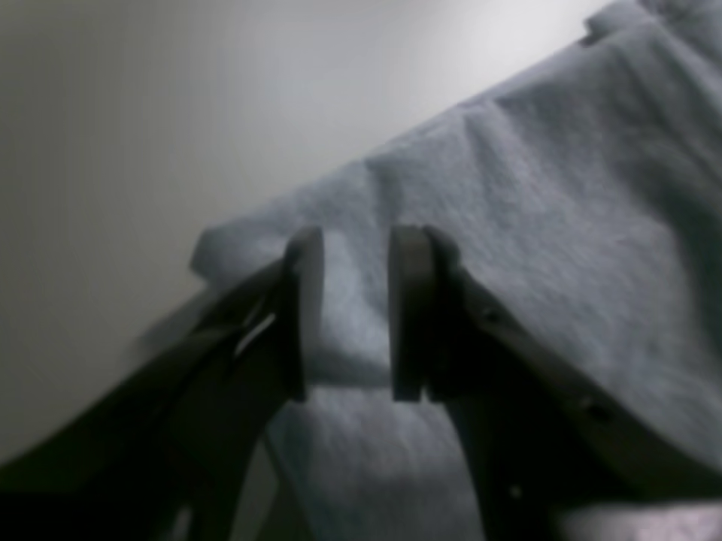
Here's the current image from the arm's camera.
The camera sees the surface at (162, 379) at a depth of 0.065 metres.
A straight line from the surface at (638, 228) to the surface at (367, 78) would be 0.141 metres long.
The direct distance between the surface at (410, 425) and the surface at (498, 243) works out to 0.084 metres.
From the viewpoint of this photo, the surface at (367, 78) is 0.185 metres away.
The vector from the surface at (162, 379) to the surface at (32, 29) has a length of 0.190 metres.
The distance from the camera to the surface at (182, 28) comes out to 0.179 metres.
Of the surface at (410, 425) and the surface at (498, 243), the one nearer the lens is the surface at (410, 425).
